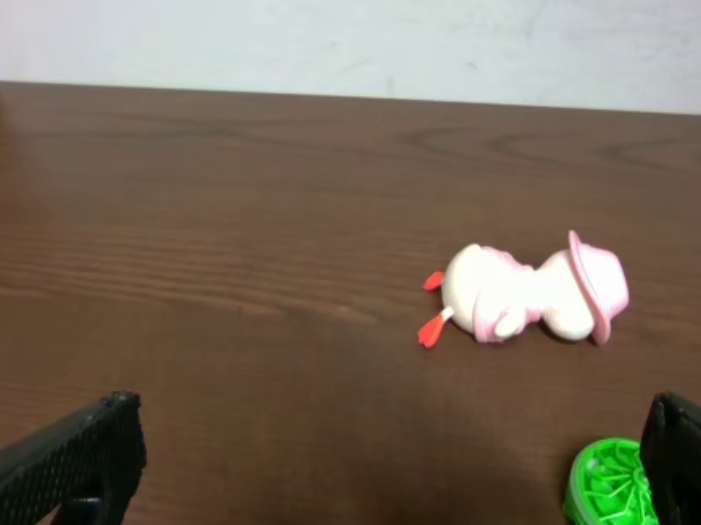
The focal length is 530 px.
**how should the end effector move to reach the green round toy at pixel (609, 487), relative to itself
(in centimetres) Roughly is fine. Answer in JSON. Positive means right and up and forward.**
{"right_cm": 10, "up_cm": -12, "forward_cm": 8}

**In order to align with the pink duck toy at pixel (501, 293), should the arm translate left or right? Answer in JSON.**
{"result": "right"}

